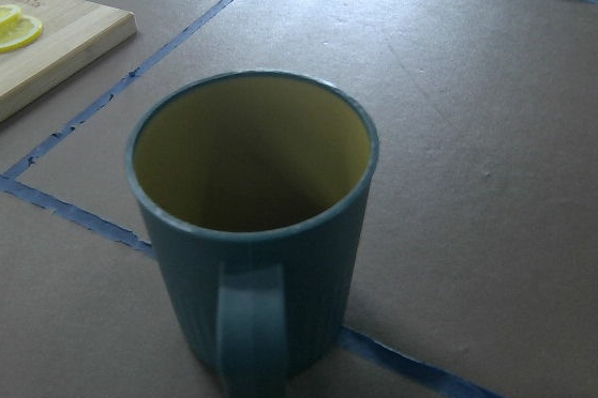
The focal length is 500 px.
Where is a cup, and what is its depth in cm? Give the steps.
Position in the image: (251, 165)
Endpoints: (223, 74), (322, 354)
Size in the image = sqrt((322 - 223)**2 + (354 - 74)**2) = 297 px
Real size ~ 11.7 cm
Depth = focal length * real size / size in the image = 500 * 11.7 / 297 = 19.7 cm
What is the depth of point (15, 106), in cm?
34.2
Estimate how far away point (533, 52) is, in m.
0.37
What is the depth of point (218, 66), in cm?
37.8
